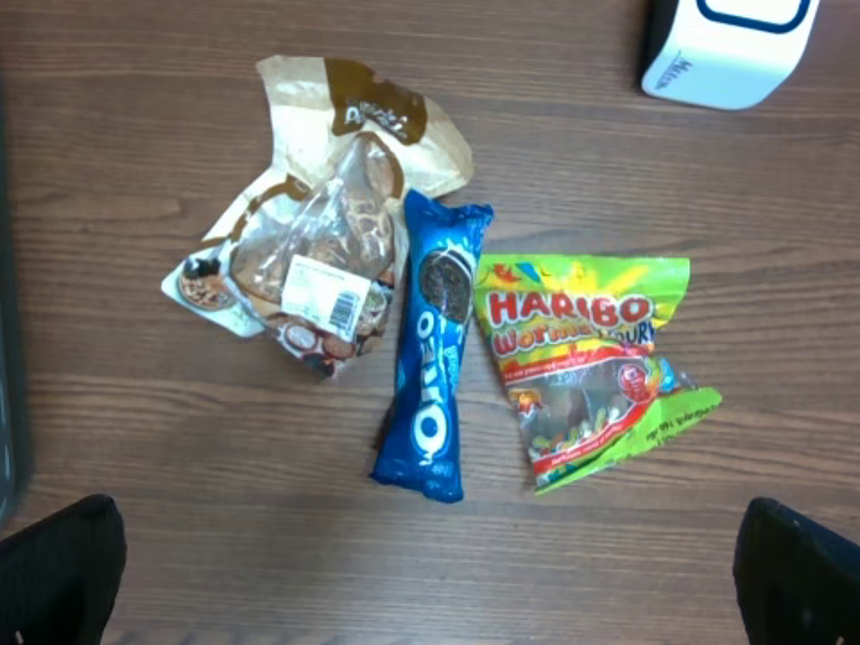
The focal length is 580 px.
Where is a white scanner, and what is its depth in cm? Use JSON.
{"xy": [728, 43], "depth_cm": 36.9}
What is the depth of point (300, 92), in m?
0.378
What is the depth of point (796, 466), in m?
0.415
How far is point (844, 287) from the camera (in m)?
0.427
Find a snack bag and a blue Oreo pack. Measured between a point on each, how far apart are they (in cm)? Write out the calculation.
Snack bag: pixel (572, 310), depth ≈ 38.9 cm
Blue Oreo pack: pixel (416, 464), depth ≈ 36.0 cm
Offset in the image plane ≈ 14.1 cm
Depth offset = 38.9 - 36.0 = 2.9 cm
Total distance = sqrt(offset in the image plane^2 + depth offset^2) = sqrt(14.1^2 + 2.9^2) = 14.4 cm
